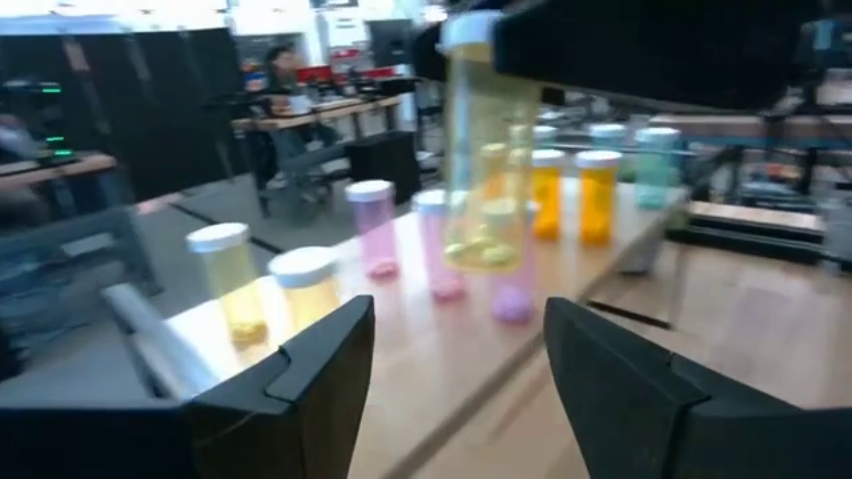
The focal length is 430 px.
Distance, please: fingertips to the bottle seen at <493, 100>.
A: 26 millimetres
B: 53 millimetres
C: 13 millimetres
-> B: 53 millimetres
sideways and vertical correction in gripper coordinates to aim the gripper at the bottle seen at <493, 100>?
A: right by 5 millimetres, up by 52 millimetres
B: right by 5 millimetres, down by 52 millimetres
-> A: right by 5 millimetres, up by 52 millimetres
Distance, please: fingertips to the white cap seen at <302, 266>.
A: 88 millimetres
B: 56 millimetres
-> A: 88 millimetres
